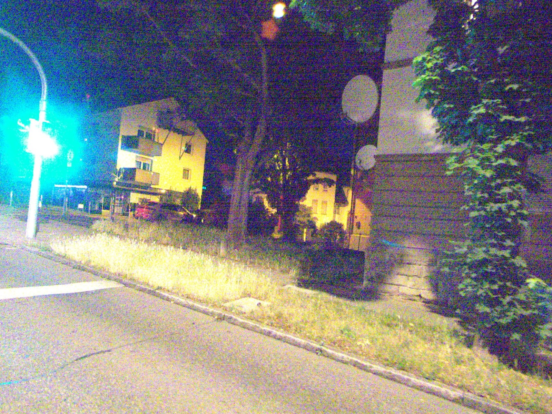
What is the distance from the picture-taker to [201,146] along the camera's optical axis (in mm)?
38138

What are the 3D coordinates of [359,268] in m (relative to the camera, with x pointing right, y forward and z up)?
(2.67, 10.86, -1.89)

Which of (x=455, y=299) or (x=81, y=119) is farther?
(x=81, y=119)

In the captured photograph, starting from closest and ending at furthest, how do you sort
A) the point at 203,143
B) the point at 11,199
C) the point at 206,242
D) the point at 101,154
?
the point at 206,242
the point at 11,199
the point at 101,154
the point at 203,143

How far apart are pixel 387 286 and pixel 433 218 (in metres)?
1.65

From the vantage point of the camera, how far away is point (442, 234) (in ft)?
22.5

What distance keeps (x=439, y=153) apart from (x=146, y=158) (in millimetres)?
29733

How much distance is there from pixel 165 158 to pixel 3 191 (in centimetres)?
1337

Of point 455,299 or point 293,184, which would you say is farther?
point 293,184

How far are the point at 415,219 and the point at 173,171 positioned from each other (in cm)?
3096

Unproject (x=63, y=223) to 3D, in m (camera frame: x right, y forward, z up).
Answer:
(-8.73, 13.90, -0.64)

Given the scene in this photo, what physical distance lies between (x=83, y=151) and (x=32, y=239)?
26138 mm

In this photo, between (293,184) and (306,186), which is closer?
(306,186)

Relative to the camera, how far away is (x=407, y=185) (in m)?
7.27

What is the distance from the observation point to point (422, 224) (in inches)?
277

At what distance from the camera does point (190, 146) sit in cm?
3950

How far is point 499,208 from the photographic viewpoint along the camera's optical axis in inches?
151

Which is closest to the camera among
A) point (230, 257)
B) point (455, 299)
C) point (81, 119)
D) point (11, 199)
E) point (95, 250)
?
point (455, 299)

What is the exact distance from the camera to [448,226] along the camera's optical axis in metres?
6.80

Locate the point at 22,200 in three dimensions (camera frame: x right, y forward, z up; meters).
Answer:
(-18.81, 25.08, 0.46)

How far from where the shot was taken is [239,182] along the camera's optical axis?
12263 millimetres

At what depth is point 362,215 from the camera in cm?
2187

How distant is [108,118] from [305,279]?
94.4ft
